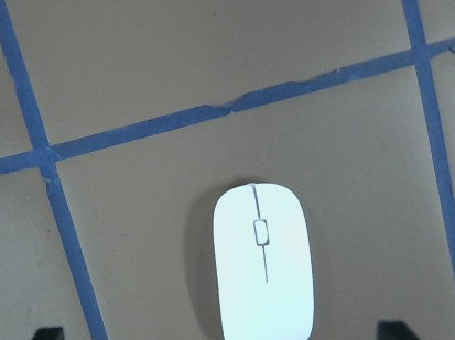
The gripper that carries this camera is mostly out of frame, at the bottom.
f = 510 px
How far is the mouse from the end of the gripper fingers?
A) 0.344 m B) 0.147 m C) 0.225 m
B
